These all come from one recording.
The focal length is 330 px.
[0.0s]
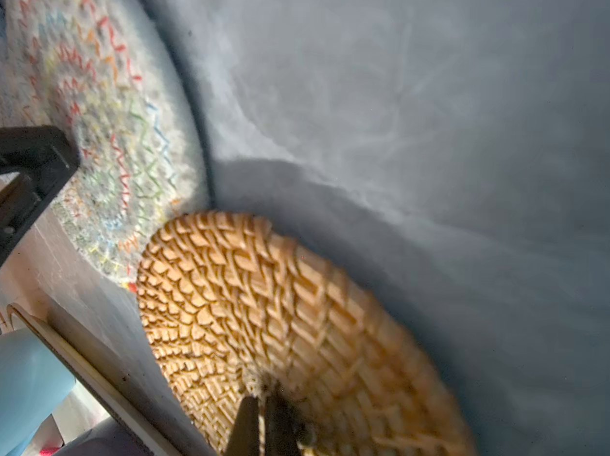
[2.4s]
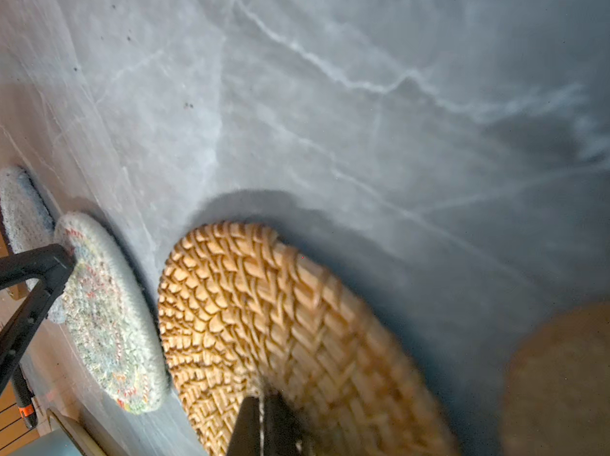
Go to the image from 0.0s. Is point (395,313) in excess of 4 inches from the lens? no
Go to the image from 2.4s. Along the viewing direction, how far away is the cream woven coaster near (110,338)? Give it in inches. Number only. 6.0
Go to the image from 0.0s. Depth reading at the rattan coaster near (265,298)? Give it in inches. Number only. 2.9
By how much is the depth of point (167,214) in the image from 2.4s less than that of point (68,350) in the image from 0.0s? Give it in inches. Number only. 3.5
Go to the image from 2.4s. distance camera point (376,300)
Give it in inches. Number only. 2.8
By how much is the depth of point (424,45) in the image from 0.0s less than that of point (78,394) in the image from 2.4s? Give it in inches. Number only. 8.8
